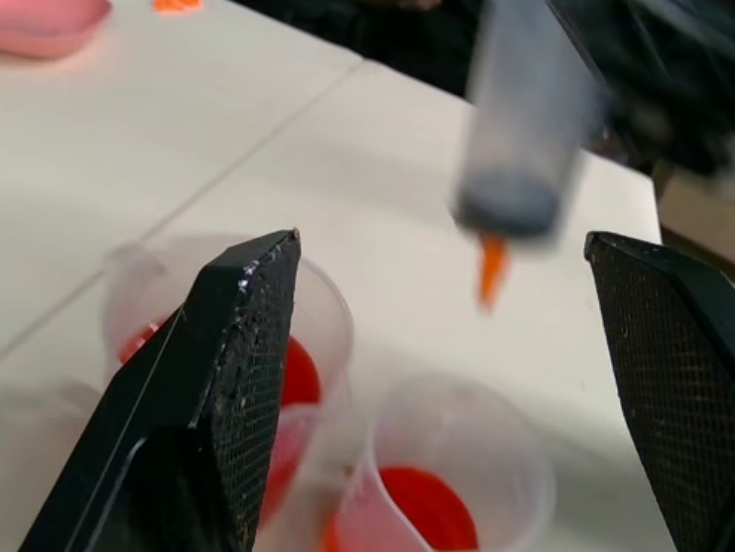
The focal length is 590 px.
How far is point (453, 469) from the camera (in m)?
0.276
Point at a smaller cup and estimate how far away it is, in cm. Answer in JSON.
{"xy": [453, 479], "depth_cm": 27.5}
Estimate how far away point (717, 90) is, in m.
0.165
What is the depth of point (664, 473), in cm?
7.5
